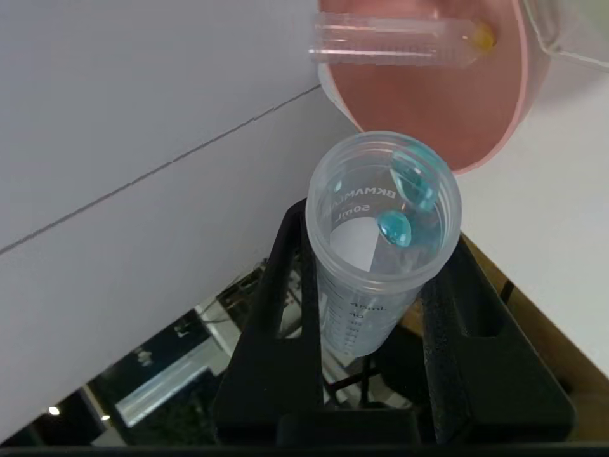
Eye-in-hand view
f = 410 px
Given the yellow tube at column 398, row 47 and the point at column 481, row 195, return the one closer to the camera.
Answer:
yellow tube at column 398, row 47
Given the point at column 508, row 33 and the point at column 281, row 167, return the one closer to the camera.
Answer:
point at column 508, row 33
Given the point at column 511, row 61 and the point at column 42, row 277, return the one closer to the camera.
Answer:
point at column 511, row 61
